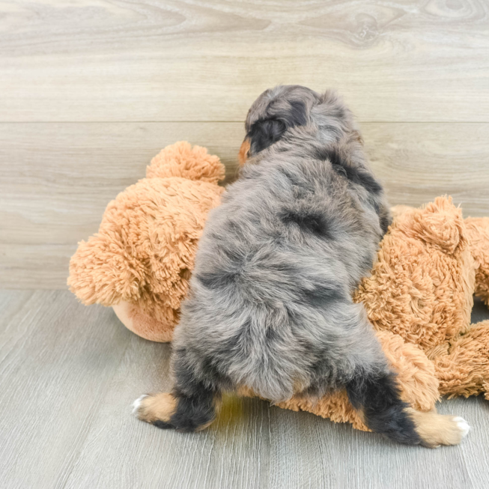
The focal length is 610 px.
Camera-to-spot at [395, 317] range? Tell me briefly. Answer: That's 51.3 cm.
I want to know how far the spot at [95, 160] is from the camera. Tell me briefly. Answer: 62.8 cm.
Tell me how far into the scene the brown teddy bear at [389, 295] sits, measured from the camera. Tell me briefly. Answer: I'd estimate 51.0 cm.
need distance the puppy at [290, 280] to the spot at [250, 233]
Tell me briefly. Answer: Around 4.8 cm, point to point.
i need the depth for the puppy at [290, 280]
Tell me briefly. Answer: Its depth is about 44.3 cm.
